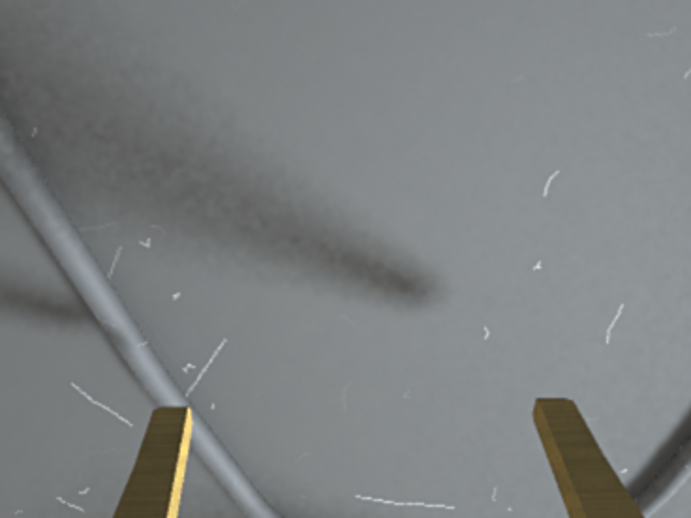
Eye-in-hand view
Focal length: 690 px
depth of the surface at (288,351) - 0.156 m
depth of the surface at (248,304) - 0.148 m
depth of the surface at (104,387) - 0.157 m
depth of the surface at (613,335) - 0.164 m
